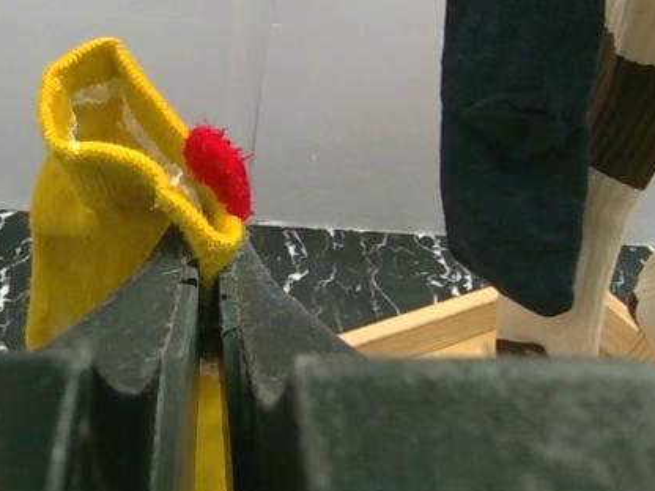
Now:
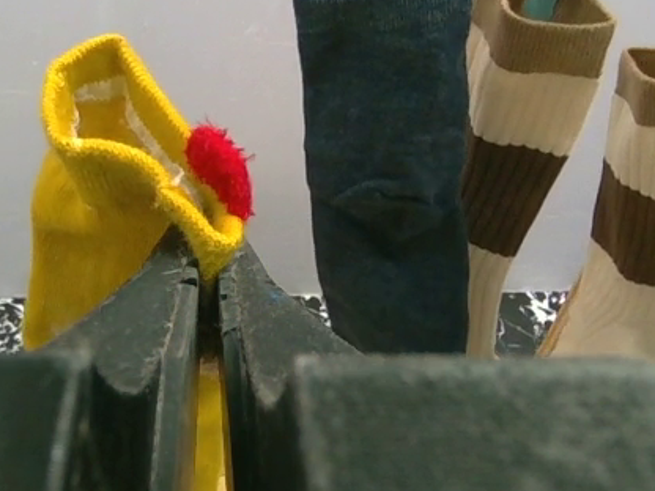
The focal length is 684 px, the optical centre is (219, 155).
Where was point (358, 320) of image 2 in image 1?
[474, 231]
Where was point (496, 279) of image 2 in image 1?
[616, 202]
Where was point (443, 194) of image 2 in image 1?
[571, 110]
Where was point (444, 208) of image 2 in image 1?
[571, 125]
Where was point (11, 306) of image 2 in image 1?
hidden
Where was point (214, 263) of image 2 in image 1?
on the gripper
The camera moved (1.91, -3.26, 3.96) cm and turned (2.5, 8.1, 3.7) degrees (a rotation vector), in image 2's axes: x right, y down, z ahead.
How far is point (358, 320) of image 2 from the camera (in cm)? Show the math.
In image 1: (474, 231)
Lens distortion: small
Corrected for the turn = (474, 231) rotated by (-2.5, -8.1, -3.7) degrees = (375, 245)
Parallax in y = 245 − 320 = -75 px
Pixels from centre = 245 − 155 = 90 px
Depth = (focal length × move down − pixels from centre × move ahead) ÷ parallax = (684 × (-3.26) − 90 × 3.96) ÷ (-75) = (-2229.84 − 356.4) ÷ (-75) = -2586.24 ÷ (-75) = 34.5 cm
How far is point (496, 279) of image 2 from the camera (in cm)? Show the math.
In image 1: (616, 202)
Lens distortion: small
Corrected for the turn = (616, 202) rotated by (-2.5, -8.1, -3.7) degrees = (500, 207)
Parallax in y = 207 − 279 = -72 px
Pixels from centre = 207 − 155 = 52 px
Depth = (focal length × move down − pixels from centre × move ahead) ÷ parallax = (684 × (-3.26) − 52 × 3.96) ÷ (-72) = (-2229.84 − 205.92) ÷ (-72) = -2435.76 ÷ (-72) = 33.8 cm
